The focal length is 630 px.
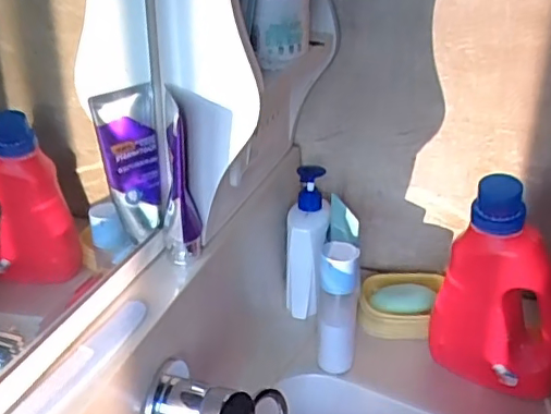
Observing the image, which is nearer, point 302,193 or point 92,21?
point 92,21

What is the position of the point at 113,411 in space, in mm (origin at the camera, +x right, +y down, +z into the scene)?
(-123, 155, 480)

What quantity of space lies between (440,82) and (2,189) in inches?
21.43

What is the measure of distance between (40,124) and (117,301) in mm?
471

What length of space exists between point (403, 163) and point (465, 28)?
0.612 ft

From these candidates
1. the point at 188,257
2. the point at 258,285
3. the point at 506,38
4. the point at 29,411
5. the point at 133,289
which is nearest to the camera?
the point at 29,411

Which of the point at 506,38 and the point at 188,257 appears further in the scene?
the point at 506,38

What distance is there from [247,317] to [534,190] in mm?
368

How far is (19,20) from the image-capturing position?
83.3cm

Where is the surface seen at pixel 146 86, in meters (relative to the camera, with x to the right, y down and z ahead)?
(-0.109, -0.102, 0.531)

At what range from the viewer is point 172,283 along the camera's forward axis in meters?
0.566

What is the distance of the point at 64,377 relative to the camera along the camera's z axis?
0.452 meters

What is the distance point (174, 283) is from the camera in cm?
56.7

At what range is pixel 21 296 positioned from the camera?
0.861m

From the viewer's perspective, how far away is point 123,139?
0.538 metres

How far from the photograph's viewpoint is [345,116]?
0.773 meters

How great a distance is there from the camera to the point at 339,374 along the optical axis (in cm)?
73.5

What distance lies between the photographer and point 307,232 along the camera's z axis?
0.757 meters

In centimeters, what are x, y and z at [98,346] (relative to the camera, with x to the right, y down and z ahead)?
(-13.3, 10.5, 47.4)

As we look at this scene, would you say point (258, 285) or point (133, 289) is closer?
point (133, 289)

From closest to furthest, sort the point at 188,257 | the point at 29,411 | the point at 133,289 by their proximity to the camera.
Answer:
the point at 29,411, the point at 133,289, the point at 188,257

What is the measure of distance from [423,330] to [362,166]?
218 millimetres

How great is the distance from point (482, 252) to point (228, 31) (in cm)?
34.1
